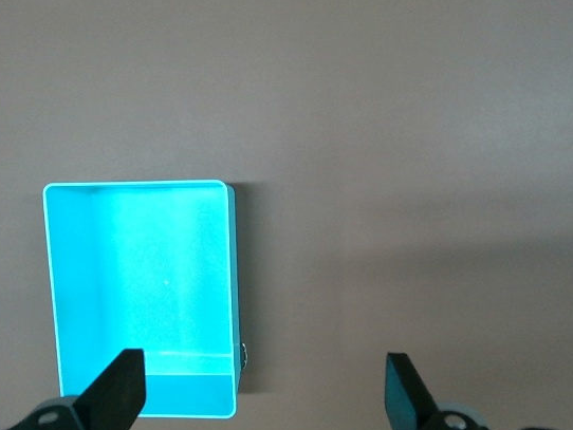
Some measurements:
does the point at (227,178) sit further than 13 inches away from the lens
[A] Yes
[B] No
A
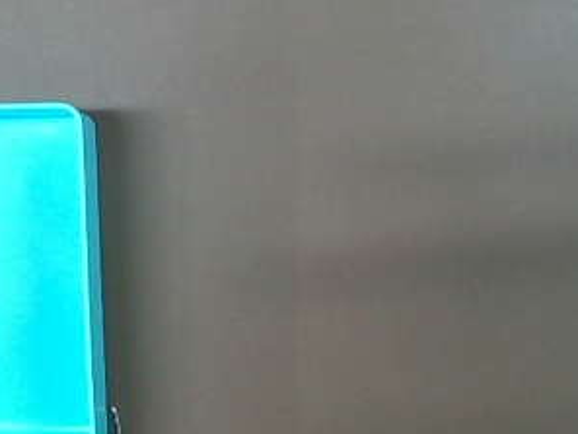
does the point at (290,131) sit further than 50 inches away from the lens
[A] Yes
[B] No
B
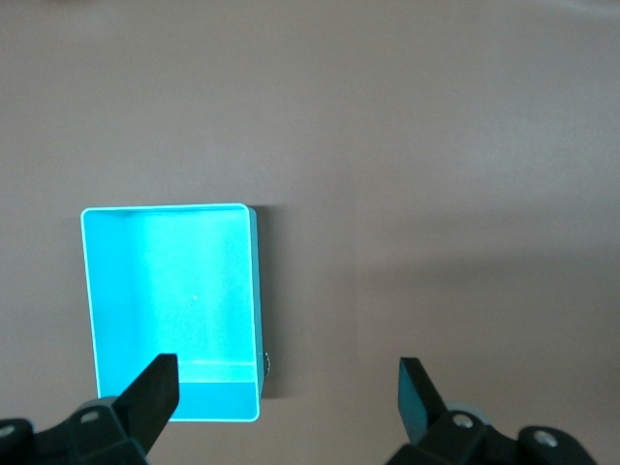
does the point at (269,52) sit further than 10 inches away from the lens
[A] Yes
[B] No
A
